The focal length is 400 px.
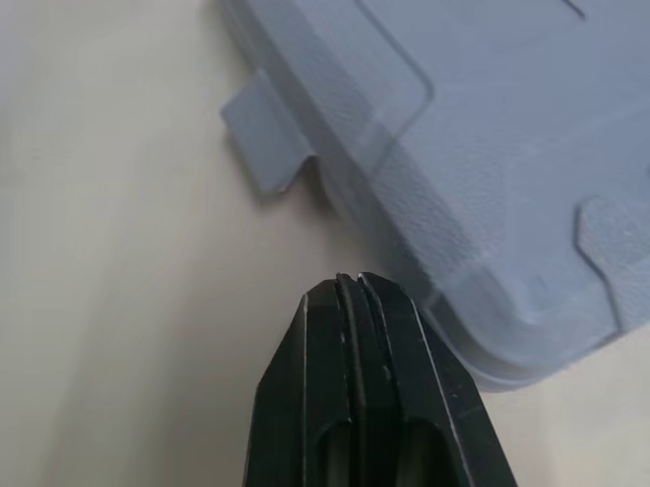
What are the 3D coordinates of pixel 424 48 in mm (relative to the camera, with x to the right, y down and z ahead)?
(23, -47, 94)

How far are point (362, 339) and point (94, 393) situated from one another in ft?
0.271

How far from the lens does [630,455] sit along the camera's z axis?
0.094m

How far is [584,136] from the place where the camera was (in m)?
0.081

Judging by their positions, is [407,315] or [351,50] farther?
[351,50]

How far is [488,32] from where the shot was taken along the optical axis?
0.311 feet

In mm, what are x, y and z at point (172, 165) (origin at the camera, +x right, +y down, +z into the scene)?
(-52, -27, 135)

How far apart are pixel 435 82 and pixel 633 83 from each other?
0.045 metres

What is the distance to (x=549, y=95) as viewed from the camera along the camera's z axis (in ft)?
0.282

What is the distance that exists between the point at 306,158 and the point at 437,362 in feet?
0.230

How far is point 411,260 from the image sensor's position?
0.076 m

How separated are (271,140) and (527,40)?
0.072 metres

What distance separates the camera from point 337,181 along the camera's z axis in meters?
0.100

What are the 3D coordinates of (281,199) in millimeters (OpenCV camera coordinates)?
(-14, -15, 126)

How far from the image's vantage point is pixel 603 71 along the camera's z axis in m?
0.090

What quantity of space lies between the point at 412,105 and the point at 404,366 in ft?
0.180

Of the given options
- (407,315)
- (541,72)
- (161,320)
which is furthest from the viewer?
(161,320)

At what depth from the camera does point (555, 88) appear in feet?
0.285

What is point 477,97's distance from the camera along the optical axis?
0.085m

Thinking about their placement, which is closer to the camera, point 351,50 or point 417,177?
point 417,177

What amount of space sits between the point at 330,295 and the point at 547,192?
4.5cm

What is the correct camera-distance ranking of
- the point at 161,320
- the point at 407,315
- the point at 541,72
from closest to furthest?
the point at 407,315, the point at 541,72, the point at 161,320
